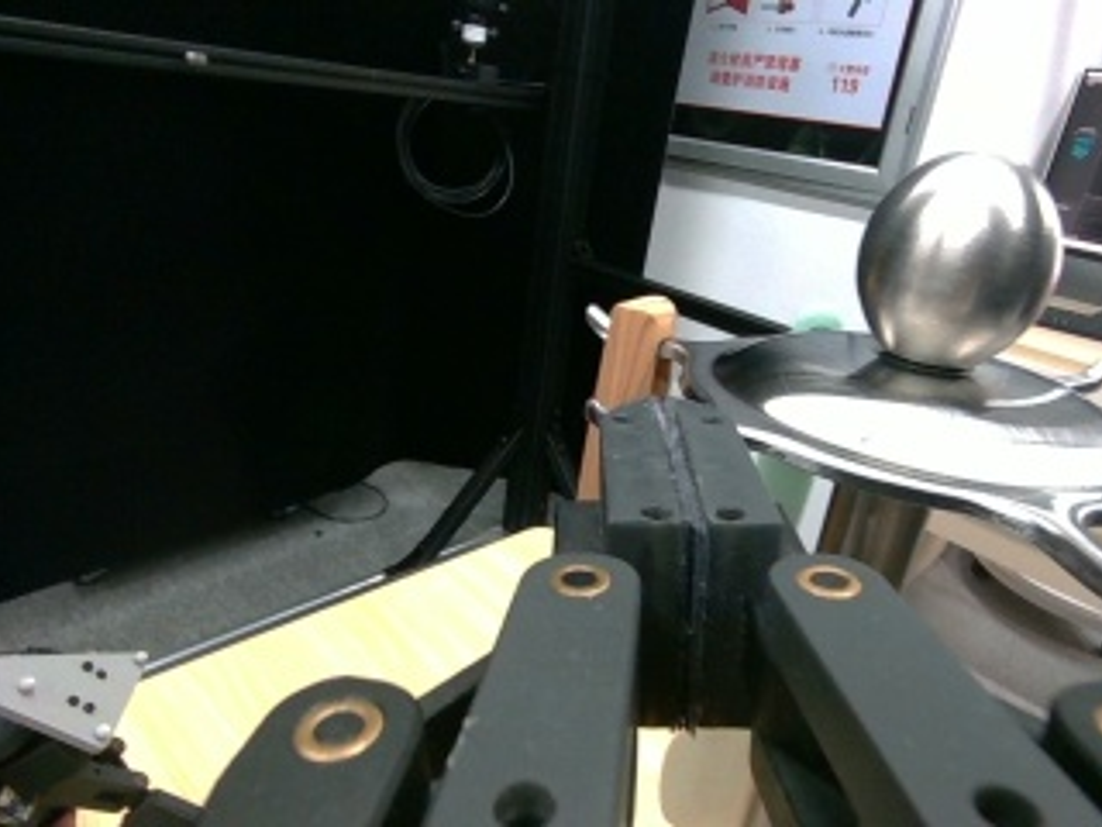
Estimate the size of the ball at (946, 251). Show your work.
Actual size ≈ 3.1 cm
Opposite edges: (888, 192), (1024, 329)
Size in pixels = √((1024 − 888)² + (329 − 192)²) = 193 px
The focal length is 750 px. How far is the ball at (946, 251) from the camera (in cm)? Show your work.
Depth = focal length × actual size ÷ size in pixels = 750 × 3.1 ÷ 193 = 12.0 cm
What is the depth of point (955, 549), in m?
1.997
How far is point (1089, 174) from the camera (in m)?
1.470
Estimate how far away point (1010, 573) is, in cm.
176.6
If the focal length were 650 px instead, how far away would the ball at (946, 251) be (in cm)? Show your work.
Depth = focal length × actual size ÷ size in pixels = 650 × 3.1 ÷ 193 = 10.4 cm
